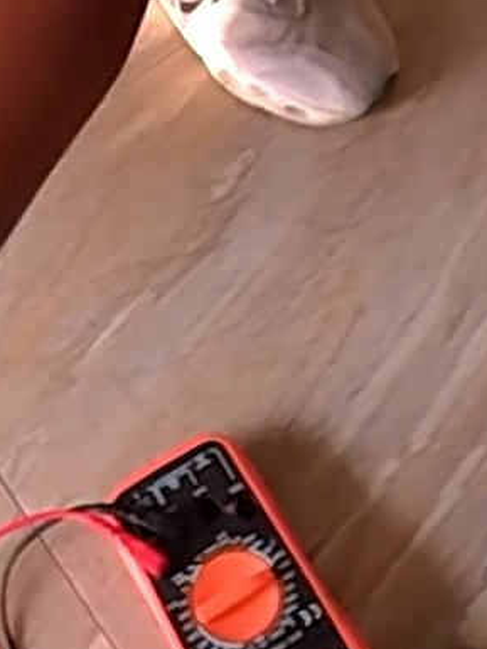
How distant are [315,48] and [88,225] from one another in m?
0.17

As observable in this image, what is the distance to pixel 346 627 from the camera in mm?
570

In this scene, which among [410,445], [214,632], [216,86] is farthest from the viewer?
[216,86]

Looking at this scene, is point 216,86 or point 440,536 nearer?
point 440,536

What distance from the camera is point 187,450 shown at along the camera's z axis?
614mm

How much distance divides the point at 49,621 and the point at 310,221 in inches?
10.08

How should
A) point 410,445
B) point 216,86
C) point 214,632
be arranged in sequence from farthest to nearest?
1. point 216,86
2. point 410,445
3. point 214,632

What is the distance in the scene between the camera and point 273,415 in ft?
2.11

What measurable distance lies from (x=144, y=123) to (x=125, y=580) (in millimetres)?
260

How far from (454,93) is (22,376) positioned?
0.30 metres

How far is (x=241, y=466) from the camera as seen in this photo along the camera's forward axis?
0.60 meters

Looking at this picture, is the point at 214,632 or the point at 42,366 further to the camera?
the point at 42,366

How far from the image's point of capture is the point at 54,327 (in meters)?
0.66

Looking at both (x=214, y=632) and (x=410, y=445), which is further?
(x=410, y=445)

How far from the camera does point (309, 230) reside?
0.66 meters

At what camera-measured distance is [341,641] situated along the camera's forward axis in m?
0.57

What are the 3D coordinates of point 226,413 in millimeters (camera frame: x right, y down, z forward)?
(-9, 48, 646)

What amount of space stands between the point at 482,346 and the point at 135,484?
20.3 cm

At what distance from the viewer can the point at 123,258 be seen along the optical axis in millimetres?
670

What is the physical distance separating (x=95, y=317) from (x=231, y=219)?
96mm

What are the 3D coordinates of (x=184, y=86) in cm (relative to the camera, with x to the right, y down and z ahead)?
(-3.6, -14.5, 69.3)

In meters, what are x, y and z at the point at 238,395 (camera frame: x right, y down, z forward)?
(-0.003, 0.038, 0.645)

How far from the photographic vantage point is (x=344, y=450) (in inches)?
25.03
